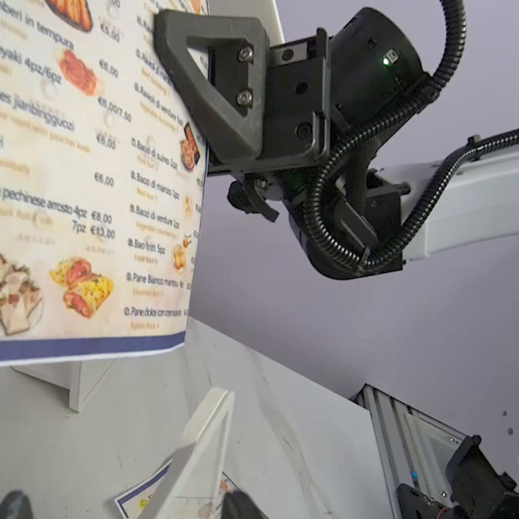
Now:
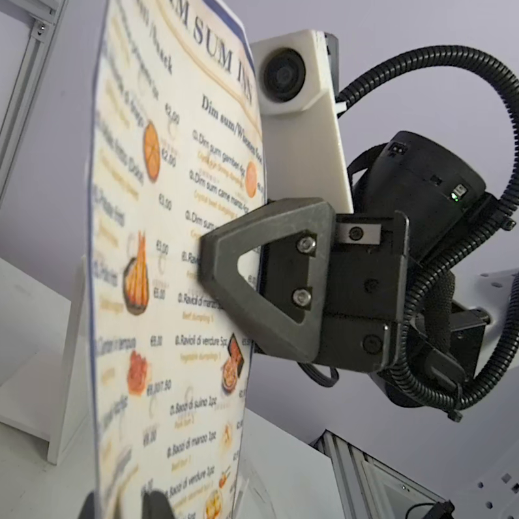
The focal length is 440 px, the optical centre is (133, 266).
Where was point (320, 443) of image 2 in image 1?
[359, 397]
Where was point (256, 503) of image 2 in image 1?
[283, 450]
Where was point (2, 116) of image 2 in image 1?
hidden
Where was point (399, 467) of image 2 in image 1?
[447, 419]
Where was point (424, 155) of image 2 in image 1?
moved
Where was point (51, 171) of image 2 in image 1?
hidden
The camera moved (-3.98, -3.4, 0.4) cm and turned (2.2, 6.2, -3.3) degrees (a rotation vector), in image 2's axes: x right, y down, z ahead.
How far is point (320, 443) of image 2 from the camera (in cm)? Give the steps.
In image 1: (359, 397)
Lens distortion: small, but non-square pixels can throw off triangulation
Depth by eye ≈ 78.2 cm
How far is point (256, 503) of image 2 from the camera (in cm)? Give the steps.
In image 1: (283, 450)
Lens distortion: small, but non-square pixels can throw off triangulation
Depth by eye ≈ 55.7 cm
